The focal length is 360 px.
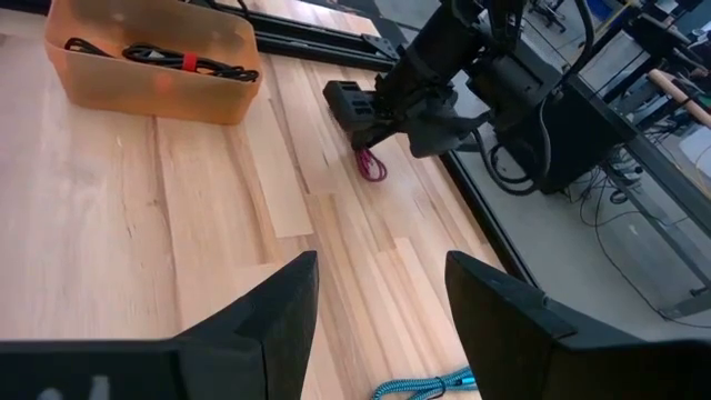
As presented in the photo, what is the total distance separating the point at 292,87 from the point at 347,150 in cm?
12.5

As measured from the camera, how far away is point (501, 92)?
0.342m

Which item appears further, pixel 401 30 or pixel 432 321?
pixel 401 30

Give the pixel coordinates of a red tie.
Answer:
(190, 62)

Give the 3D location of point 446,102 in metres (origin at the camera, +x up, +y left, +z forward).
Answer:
(0.108, -0.101, 0.387)

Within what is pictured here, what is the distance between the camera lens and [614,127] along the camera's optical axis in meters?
2.018

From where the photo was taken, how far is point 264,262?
33.5 cm

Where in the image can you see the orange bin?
(144, 95)

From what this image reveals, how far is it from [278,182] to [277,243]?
0.077m

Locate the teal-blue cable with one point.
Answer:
(428, 386)

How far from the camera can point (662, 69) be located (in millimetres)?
2114

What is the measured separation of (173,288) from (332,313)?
0.138 meters

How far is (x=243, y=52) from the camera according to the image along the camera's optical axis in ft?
1.451

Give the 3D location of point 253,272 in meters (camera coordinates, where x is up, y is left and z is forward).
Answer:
(-0.063, 0.088, 0.324)

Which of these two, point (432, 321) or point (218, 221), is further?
point (432, 321)

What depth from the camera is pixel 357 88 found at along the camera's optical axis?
1.283 ft

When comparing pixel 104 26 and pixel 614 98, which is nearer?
pixel 104 26

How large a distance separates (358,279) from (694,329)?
2.803 meters

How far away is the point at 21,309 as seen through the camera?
0.240m

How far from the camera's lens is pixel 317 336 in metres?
0.316
